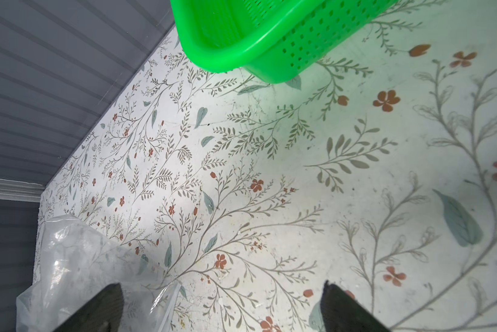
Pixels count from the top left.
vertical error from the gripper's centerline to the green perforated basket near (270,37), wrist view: Up: 4.1 in
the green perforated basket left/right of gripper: Right
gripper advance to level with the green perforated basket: 3.5 in
